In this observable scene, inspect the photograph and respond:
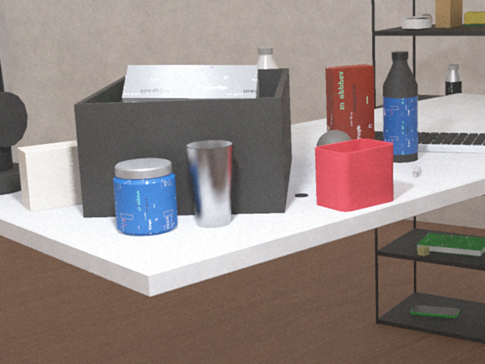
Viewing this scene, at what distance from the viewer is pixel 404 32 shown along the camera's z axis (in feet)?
8.693

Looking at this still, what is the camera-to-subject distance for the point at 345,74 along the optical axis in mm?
1677

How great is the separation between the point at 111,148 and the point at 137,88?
96 mm

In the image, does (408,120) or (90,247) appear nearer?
(90,247)

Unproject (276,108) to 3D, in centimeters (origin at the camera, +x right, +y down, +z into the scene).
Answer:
(4.8, -10.4, 132.4)

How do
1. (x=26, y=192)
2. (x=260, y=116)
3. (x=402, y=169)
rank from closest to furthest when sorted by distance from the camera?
(x=260, y=116)
(x=26, y=192)
(x=402, y=169)

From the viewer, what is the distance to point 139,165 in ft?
4.177

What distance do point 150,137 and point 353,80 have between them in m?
0.489

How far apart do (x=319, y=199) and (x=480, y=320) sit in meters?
1.640

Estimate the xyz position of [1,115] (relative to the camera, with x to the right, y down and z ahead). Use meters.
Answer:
(-0.399, -0.110, 1.540)

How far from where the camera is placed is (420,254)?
2.786 m

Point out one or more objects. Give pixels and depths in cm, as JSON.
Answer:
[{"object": "box", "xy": [50, 176], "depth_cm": 143.4}]

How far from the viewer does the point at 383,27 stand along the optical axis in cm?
393.9

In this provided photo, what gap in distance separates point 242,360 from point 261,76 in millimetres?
1197

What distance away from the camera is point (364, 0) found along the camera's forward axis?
155.90 inches

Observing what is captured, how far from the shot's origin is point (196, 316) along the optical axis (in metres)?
3.031

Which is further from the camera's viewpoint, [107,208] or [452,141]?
[452,141]

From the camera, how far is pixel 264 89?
1711 mm
